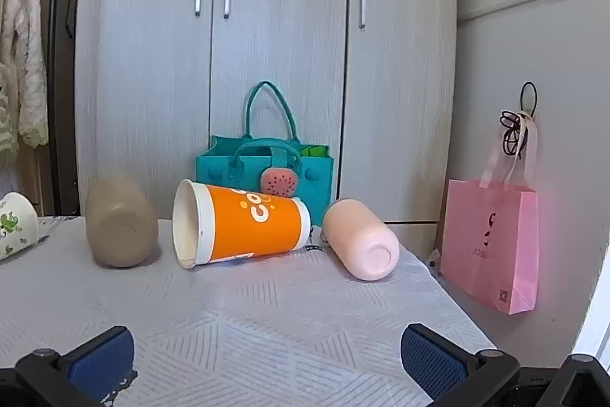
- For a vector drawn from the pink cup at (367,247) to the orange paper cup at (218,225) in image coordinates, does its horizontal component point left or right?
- left
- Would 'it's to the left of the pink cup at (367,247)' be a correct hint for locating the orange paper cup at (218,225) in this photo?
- yes
